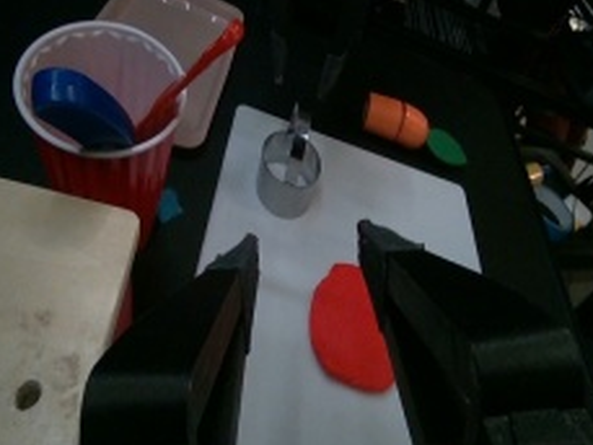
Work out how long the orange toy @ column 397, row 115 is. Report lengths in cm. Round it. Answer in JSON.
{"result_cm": 7}

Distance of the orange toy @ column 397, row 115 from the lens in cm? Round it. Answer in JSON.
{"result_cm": 44}

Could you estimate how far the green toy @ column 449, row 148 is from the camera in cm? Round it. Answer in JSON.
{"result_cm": 48}

